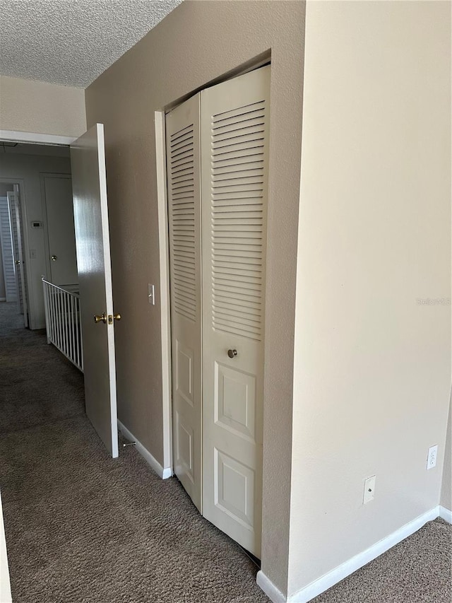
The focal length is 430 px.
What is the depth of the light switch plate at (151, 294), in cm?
241.4
